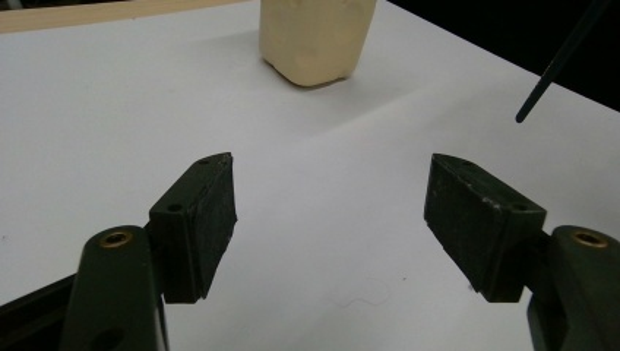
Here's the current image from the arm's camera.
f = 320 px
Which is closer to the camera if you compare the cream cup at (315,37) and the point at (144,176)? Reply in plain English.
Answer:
the point at (144,176)
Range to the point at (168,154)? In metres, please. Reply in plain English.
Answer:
Maybe 0.217 meters.
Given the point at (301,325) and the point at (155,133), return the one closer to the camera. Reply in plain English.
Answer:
Looks like the point at (301,325).
